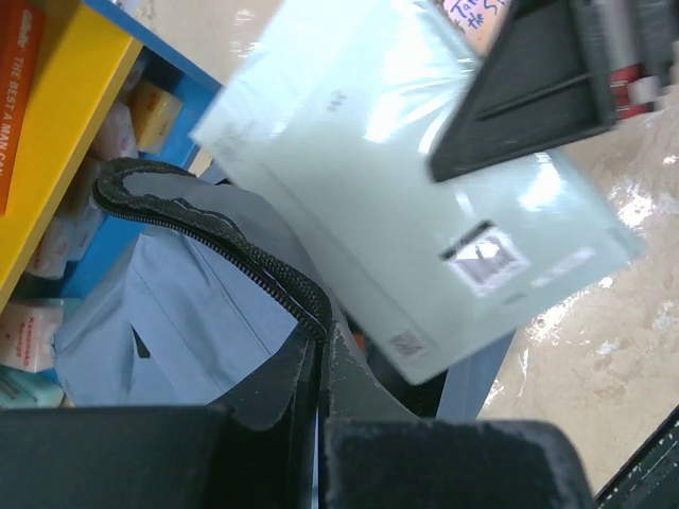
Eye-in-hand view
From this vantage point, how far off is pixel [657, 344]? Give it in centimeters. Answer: It's roughly 35.8 cm from the lens.
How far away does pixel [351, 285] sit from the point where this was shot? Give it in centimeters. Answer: 25.8 cm, roughly.
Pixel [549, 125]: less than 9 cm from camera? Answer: No
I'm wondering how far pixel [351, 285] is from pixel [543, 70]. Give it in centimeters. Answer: About 15.1 cm apart.
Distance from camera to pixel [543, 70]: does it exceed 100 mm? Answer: Yes
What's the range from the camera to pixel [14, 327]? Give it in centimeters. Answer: Around 44.2 cm.
